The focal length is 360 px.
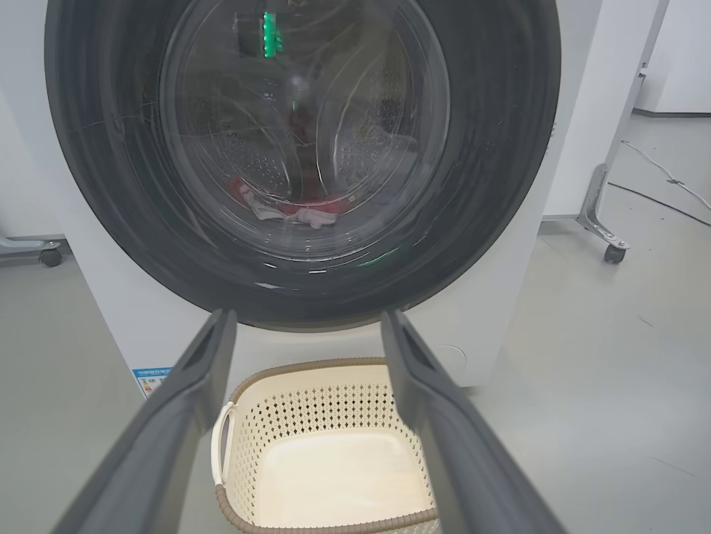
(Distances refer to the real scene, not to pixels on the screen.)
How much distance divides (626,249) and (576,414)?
2.054 feet

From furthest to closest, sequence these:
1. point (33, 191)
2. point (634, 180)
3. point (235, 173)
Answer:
point (634, 180) > point (33, 191) > point (235, 173)

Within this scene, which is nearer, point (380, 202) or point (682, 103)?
point (380, 202)

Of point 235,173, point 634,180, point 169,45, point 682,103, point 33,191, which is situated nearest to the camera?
point 169,45

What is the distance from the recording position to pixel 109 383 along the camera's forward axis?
0.632 metres

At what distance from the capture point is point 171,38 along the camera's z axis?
325 mm

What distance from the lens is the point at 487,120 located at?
1.220ft

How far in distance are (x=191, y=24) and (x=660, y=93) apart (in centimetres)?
346.8

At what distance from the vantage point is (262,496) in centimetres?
46.3

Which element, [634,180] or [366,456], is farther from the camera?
[634,180]

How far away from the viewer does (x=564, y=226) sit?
1280 mm

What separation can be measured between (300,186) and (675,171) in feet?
6.856

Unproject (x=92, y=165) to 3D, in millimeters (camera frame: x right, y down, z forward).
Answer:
(-248, -96, 316)

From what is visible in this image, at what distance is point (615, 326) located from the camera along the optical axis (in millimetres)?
838

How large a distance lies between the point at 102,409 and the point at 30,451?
0.391 ft

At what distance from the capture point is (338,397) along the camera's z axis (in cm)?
53.5

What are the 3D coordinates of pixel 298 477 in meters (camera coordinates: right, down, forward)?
(-0.082, 0.305, 0.496)

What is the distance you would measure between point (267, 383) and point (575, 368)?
592mm

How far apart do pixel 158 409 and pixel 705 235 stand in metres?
1.678

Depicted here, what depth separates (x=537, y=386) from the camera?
67.9 cm

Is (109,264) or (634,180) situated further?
(634,180)

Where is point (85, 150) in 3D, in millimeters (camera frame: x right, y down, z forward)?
(-250, -109, 309)

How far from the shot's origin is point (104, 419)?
0.563 meters
